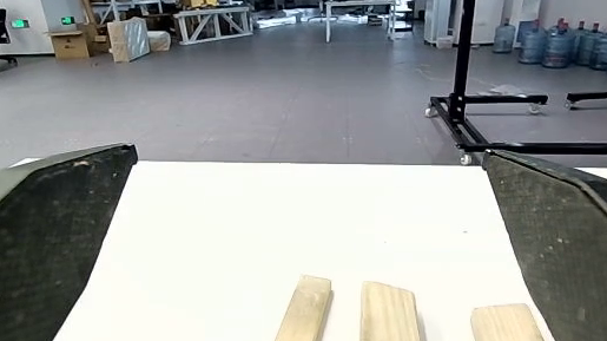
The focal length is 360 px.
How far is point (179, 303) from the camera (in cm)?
27.3
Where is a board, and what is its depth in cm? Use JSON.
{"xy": [390, 332], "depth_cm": 22.8}
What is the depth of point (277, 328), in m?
0.251
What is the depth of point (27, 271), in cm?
6.0
